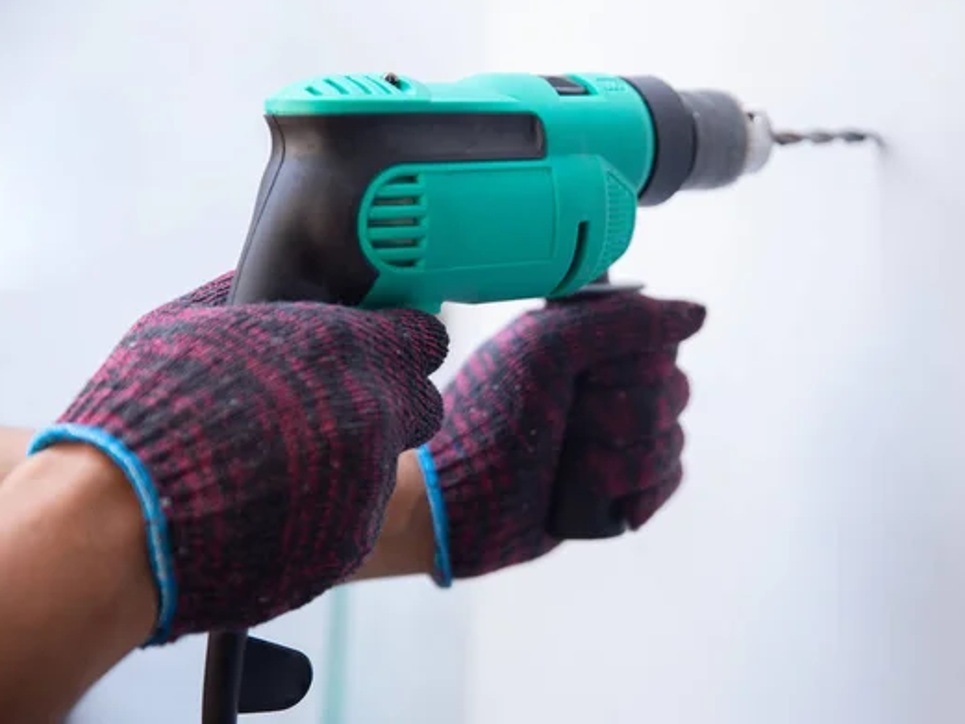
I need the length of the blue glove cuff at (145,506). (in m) 0.078 metres
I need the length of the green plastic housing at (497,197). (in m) 0.178 metres
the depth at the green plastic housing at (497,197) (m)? 0.673 metres
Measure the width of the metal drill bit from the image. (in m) 0.007 metres
